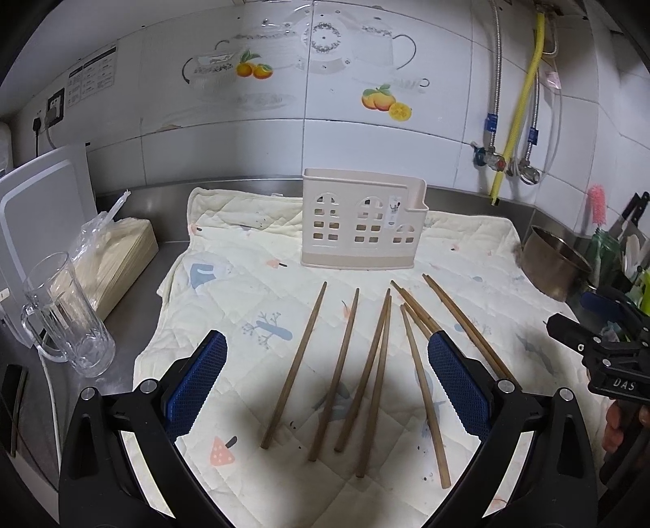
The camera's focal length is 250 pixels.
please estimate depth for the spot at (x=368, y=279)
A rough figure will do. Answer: The spot at (x=368, y=279) sits about 38 cm away.
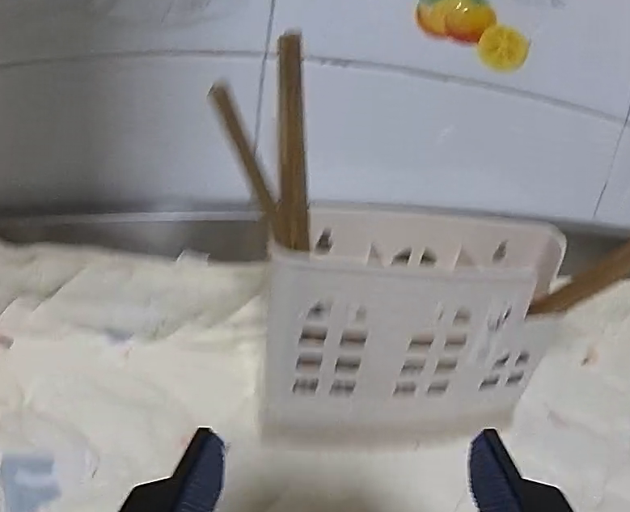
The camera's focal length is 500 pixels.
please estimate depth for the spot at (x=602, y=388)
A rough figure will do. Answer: The spot at (x=602, y=388) sits about 39 cm away.
